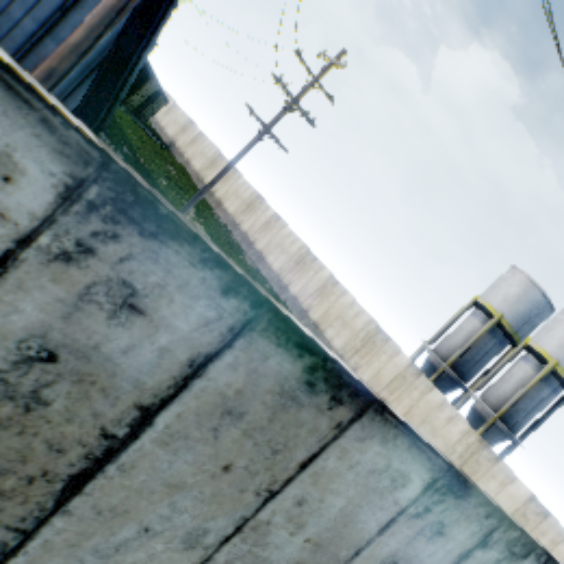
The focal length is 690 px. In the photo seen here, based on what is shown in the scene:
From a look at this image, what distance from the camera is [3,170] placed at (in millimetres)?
3708

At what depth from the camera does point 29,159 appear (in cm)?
372

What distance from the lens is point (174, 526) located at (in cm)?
498

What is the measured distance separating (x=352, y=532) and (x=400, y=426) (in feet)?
3.67

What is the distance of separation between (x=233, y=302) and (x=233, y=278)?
156 millimetres

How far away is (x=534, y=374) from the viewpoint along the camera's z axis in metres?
38.0

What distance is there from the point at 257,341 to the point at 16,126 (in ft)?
5.71

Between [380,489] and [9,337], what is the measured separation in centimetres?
303

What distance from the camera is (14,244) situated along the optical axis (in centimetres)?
386

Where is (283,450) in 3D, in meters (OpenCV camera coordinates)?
(0.02, 1.25, 5.01)

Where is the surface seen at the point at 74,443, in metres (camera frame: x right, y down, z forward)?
(-1.24, 1.03, 4.43)

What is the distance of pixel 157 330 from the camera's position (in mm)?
4298

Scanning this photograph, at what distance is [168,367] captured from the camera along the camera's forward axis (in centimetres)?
442

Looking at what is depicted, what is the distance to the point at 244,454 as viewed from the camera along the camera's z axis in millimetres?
4907

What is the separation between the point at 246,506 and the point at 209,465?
0.54 meters

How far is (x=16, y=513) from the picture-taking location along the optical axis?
4510mm

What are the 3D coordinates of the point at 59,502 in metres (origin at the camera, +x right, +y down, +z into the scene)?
(-1.40, 1.44, 4.58)

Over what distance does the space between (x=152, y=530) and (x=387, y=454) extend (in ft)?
6.07
